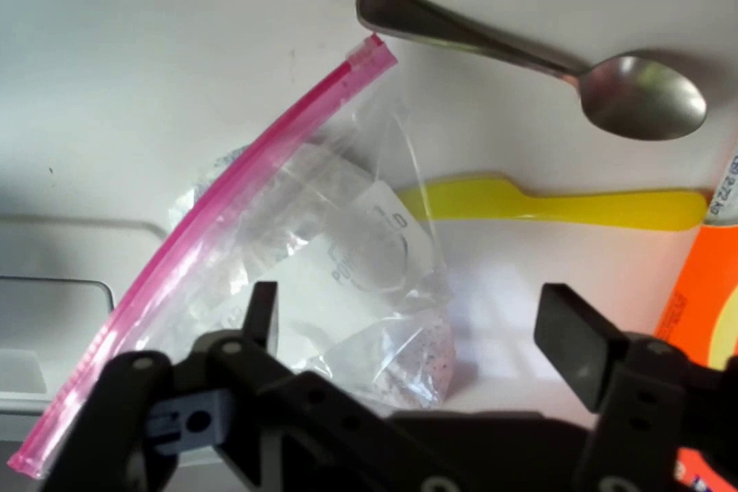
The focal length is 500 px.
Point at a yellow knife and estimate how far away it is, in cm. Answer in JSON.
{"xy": [553, 201], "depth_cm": 26.6}
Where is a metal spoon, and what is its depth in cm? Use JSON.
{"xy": [643, 98], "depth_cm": 23.2}
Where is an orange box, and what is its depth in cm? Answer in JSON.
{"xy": [713, 293], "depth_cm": 26.0}
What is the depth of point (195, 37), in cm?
23.5
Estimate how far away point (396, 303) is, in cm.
26.3
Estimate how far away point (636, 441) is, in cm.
7.9
